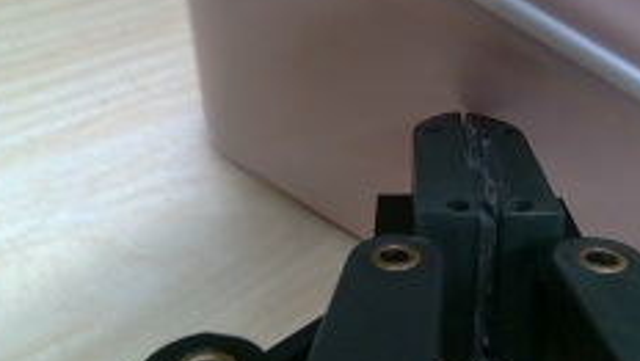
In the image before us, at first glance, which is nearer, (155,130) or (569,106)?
(569,106)

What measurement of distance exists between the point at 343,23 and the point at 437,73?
0.057ft

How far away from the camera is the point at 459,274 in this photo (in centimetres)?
8.2

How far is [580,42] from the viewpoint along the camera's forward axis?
0.07 m

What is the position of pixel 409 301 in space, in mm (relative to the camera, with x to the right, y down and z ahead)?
(10, 13, 66)

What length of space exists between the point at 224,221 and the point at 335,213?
0.03 m

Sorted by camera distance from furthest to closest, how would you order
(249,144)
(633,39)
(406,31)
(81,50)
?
(81,50) > (249,144) > (406,31) > (633,39)

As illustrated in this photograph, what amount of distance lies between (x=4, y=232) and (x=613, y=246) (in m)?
0.17

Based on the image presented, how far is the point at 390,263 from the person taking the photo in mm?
75

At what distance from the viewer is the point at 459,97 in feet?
0.33

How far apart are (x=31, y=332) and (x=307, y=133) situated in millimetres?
92

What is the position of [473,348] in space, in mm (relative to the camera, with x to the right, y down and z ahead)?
(22, 24, 84)

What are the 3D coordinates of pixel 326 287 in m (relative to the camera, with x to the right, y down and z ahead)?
(0.003, 0.033, 0.189)

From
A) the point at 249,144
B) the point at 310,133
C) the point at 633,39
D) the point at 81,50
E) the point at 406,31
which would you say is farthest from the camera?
the point at 81,50

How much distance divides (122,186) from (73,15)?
0.07 m

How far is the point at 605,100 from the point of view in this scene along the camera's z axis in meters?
0.08

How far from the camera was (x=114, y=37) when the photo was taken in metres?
0.21

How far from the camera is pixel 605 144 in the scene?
0.09 meters

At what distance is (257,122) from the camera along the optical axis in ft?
0.55

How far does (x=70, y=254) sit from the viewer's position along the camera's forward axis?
18.5 cm

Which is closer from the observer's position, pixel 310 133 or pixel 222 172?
pixel 310 133

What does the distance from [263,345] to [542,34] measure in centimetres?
13.3

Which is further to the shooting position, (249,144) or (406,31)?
(249,144)
